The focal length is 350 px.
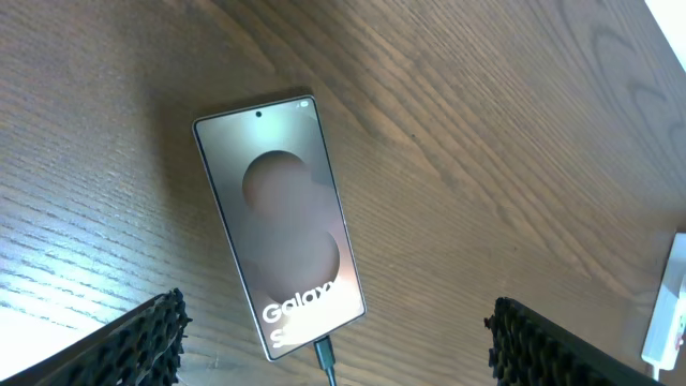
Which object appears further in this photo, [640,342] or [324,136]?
[640,342]

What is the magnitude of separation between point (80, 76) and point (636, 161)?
608 mm

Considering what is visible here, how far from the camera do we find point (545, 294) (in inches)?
15.29

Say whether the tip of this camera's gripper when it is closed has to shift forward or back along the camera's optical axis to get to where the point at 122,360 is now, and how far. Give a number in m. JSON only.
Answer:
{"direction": "back", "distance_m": 0.026}

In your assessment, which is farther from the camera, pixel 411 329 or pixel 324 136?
pixel 411 329

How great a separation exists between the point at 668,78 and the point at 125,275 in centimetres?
69.4

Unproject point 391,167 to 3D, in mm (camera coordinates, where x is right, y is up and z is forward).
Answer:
(36, 20, 272)

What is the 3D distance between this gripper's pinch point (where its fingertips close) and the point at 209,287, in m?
0.146

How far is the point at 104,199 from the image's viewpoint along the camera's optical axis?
0.183m

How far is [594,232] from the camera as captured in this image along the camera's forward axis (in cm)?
43.0

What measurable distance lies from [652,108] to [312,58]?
20.31 inches

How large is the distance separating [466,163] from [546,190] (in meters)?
0.127

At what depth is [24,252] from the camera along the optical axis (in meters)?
0.169

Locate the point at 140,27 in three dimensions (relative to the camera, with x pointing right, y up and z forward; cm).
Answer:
(-11.0, 8.9, 18.5)

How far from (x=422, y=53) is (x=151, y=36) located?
19.3 cm

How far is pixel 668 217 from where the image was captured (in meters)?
0.536

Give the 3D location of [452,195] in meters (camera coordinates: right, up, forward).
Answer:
(0.094, -0.002, 0.307)

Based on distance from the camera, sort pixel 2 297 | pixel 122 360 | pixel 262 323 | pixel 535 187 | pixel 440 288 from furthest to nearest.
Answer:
pixel 535 187, pixel 440 288, pixel 262 323, pixel 2 297, pixel 122 360

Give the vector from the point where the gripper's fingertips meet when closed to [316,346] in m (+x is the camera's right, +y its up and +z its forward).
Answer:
(-0.020, -0.075, 0.151)

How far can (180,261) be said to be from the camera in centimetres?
20.4

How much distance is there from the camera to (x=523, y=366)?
0.081m

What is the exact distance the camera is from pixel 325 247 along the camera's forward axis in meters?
0.238

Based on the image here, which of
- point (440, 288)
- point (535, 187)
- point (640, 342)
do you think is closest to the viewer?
point (440, 288)

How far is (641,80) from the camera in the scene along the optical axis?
0.460 metres

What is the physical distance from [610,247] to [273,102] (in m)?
0.478

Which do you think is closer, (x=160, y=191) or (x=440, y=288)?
(x=160, y=191)

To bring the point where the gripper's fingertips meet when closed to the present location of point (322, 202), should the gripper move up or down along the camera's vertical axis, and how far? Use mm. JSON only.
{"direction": "up", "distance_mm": 28}
